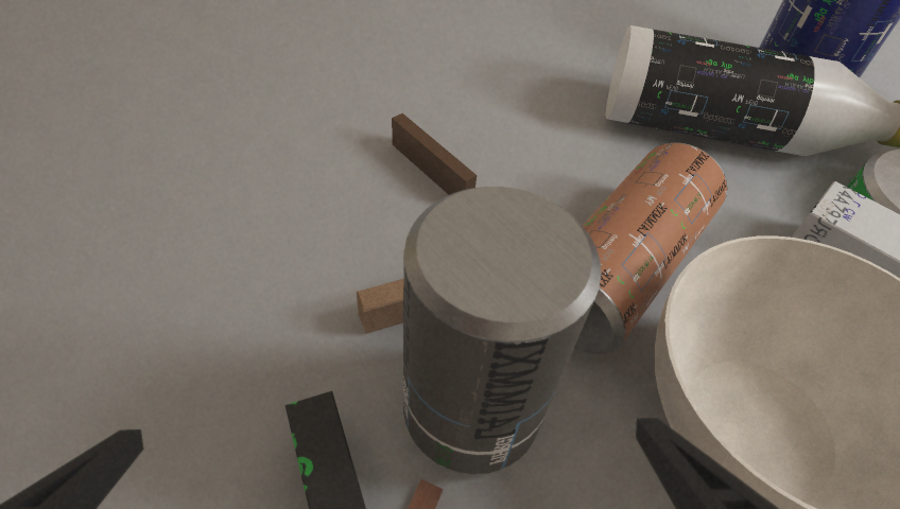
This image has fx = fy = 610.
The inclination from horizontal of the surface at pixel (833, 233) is 89°.
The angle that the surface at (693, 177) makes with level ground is 17°.
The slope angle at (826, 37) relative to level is 90°.
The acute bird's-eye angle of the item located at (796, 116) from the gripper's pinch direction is 14°.
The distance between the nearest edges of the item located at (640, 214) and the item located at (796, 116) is 4.9cm.
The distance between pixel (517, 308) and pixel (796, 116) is 30.5cm.
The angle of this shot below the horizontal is 51°.
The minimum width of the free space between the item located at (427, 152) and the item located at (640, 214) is 7.2cm.
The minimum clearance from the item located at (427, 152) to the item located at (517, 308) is 10.1cm.
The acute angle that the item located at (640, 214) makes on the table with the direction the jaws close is 50°.
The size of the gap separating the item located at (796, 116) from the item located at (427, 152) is 11.7cm.
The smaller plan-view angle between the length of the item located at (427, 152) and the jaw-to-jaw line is 51°.
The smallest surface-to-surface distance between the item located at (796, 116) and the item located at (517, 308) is 19.9cm.
